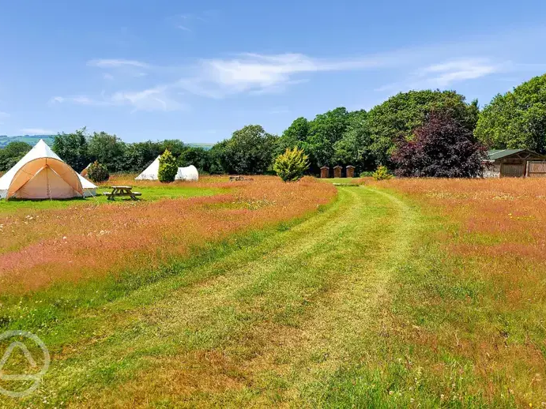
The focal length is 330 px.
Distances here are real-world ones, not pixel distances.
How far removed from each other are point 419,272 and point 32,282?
8.56 meters

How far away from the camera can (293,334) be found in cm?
544

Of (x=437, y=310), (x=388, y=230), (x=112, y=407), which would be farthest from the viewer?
(x=388, y=230)

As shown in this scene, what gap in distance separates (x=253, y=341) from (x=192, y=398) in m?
1.44

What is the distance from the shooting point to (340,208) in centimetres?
1848

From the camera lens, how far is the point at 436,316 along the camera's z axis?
5956 mm

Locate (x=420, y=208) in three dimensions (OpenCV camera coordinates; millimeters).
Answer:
(7588, 183, 17246)

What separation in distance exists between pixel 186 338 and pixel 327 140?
67.7 meters

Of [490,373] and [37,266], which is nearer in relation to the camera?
[490,373]

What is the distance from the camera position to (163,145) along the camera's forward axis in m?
71.5

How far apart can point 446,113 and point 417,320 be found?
53.8 m

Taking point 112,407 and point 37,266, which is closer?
point 112,407

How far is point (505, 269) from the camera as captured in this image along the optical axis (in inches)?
300

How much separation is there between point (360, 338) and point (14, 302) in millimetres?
6357

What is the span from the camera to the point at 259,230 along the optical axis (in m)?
12.2

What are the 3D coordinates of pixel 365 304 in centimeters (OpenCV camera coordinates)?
(179, 194, 650)

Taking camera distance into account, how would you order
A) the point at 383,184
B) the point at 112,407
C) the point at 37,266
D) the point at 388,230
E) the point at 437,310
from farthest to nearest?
the point at 383,184
the point at 388,230
the point at 37,266
the point at 437,310
the point at 112,407

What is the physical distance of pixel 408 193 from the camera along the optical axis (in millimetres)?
22472

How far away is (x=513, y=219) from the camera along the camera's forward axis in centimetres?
1274

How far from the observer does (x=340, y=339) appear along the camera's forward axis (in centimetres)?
524

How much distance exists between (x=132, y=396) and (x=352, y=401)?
2584 millimetres

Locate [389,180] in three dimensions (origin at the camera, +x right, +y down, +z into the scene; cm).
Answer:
(1158, -239, 3322)
